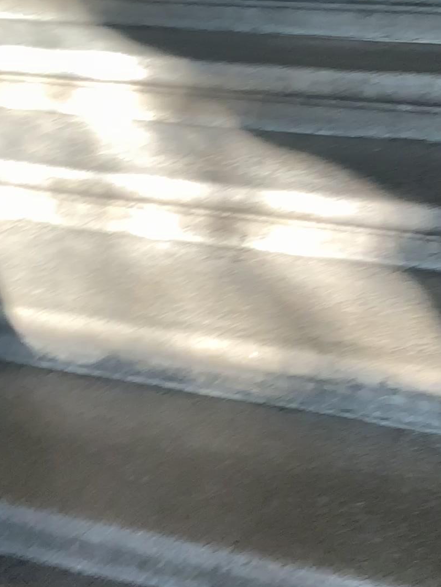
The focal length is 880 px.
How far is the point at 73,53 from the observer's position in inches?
79.3

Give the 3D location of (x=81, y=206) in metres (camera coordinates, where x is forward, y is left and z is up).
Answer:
(1.80, 0.28, 0.18)

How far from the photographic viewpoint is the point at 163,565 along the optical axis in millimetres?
1274

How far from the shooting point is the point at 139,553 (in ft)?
4.18

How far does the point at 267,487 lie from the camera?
1.28 m

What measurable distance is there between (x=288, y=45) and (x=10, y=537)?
1.14m

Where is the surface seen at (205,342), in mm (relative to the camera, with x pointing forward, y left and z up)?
(1431, 24, -79)

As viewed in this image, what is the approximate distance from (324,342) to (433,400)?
0.64 ft

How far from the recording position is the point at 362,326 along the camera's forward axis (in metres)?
1.41

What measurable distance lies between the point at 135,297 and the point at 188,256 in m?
0.16

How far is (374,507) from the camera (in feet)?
4.02

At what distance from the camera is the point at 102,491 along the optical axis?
1291 mm

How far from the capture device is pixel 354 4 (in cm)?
204

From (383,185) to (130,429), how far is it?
23.8 inches

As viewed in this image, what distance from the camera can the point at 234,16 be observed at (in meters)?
2.13

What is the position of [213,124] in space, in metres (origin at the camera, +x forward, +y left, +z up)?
(1.88, 0.01, 0.36)
